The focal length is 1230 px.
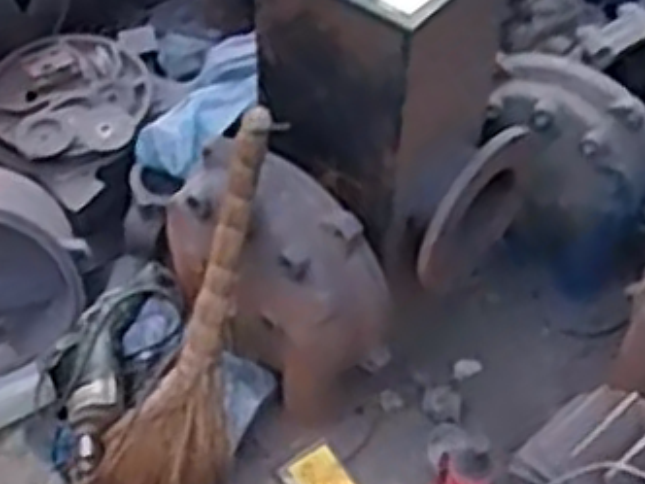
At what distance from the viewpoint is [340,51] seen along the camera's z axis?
144.6cm

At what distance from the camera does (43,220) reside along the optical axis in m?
1.694

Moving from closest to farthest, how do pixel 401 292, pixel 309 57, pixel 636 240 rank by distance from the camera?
pixel 309 57 → pixel 401 292 → pixel 636 240

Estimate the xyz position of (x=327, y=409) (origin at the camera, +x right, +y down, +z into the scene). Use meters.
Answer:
(0.006, 0.239, 1.772)

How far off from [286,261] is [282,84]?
8.58 inches

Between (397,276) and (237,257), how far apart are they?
22.2 cm

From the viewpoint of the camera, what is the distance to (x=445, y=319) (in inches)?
73.07

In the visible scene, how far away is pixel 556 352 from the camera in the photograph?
188.5cm

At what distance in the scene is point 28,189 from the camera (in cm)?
167.6

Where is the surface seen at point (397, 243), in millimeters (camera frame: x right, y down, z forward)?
(91, 3, 1564)

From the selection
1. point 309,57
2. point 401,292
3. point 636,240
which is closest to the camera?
point 309,57

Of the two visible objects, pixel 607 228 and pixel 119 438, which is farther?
pixel 607 228

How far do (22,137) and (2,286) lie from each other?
0.234m

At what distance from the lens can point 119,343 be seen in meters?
1.715

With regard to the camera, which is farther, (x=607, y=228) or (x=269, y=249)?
(x=607, y=228)

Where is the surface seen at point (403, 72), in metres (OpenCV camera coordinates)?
(0.087, -0.187, 1.401)

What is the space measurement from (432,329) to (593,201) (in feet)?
0.967

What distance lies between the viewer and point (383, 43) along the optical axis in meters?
1.407

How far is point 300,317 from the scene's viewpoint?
157.4 cm

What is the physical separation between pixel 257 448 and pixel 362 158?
1.587 ft

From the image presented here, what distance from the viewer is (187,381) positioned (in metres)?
1.592

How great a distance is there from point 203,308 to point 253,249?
0.352ft

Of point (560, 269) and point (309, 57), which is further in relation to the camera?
point (560, 269)
